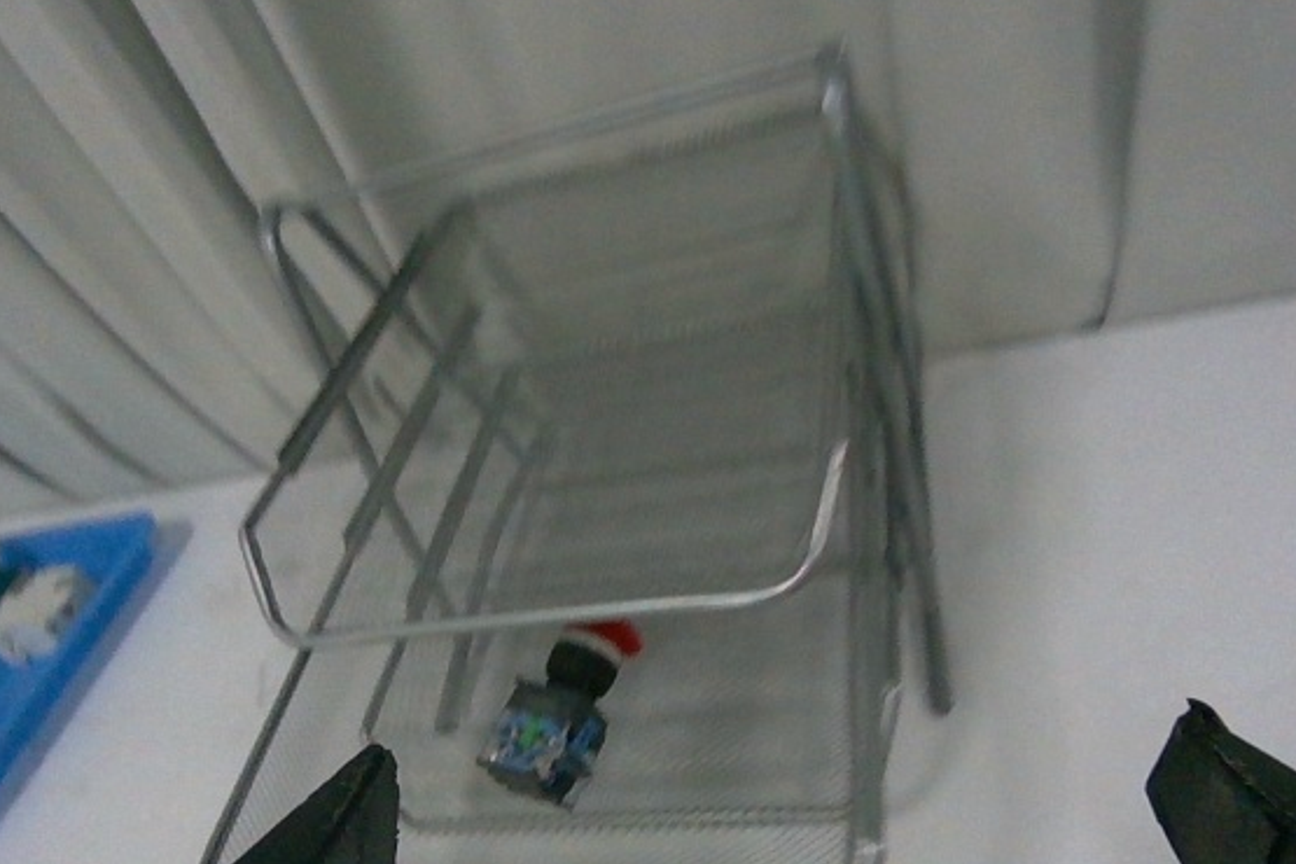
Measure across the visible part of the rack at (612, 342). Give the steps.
Real size ≈ 32.3 cm
Edges: (248, 515), (929, 541)
Size in the image = √((929 − 248)² + (541 − 515)²) = 681 px
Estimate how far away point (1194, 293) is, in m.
0.566
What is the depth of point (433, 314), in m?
0.598
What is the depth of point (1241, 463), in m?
0.505
